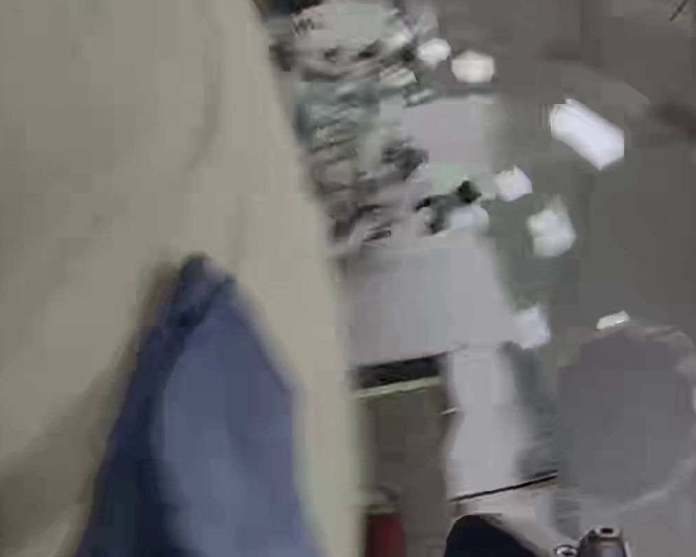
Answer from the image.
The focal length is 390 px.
- Need to know if the spot at <472, 248> is further from the camera than the spot at <466, 114>. Return a boolean.
- false
- The spot at <378, 265> is how far from the camera? Reply in plain English.
- The distance between the camera and the spot at <378, 265> comes out to 3.83 m.
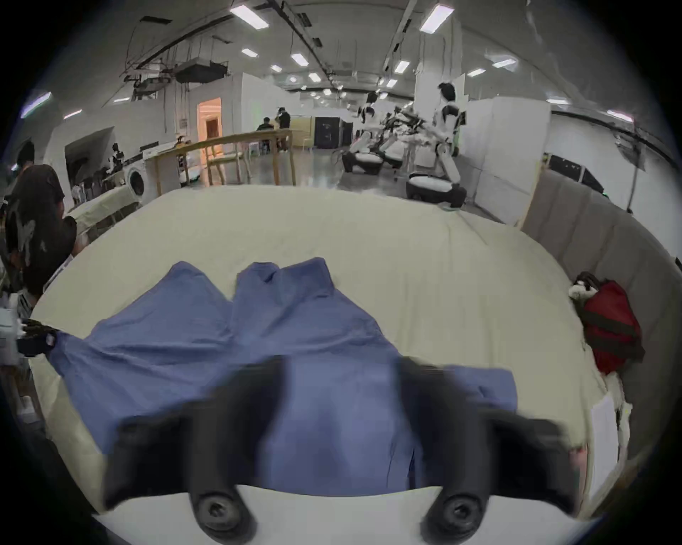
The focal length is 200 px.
- Need to know if the spot at <269, 290> is further from the camera than the spot at <271, 134>. Return a boolean.
- false
- The spot at <371, 260> is how far from the camera? Reply in plain English.
- The distance between the camera and the spot at <371, 260> comes out to 0.41 m.
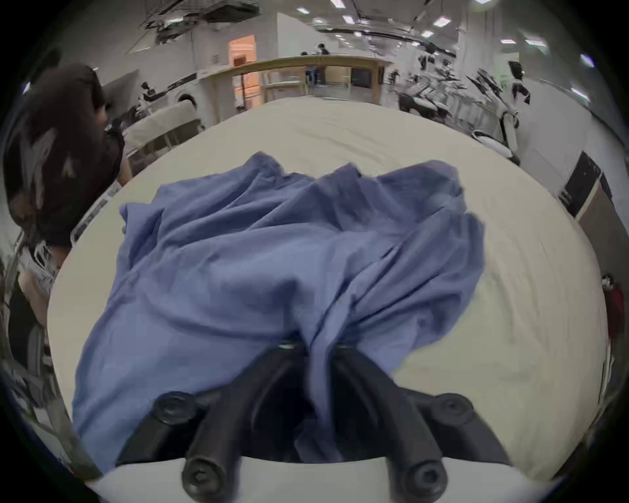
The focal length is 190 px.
- Need to know if the spot at <328, 190> is further from the camera than the spot at <434, 324>. Return a boolean.
- true
- The spot at <240, 302> is how far from the camera? Reply in plain English.
- The distance between the camera and the spot at <240, 302> comes out to 0.11 m.
